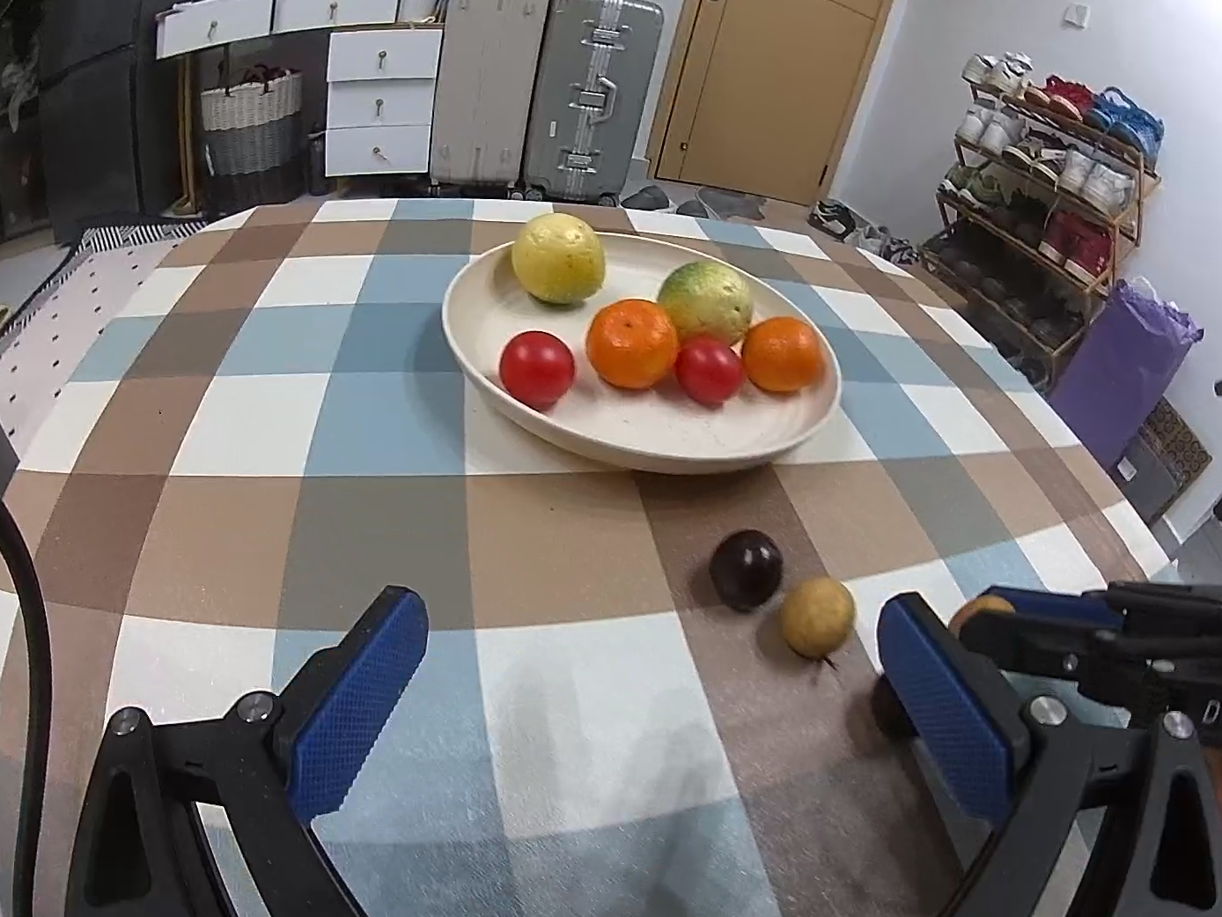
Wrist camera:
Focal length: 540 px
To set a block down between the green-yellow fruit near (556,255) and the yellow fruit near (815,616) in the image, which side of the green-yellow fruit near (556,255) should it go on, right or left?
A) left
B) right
B) right
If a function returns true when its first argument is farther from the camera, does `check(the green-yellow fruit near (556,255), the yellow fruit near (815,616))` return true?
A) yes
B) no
A) yes
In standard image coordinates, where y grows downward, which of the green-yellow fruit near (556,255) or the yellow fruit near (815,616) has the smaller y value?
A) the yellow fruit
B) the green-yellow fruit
B) the green-yellow fruit
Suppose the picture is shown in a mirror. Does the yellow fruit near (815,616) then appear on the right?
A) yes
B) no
B) no
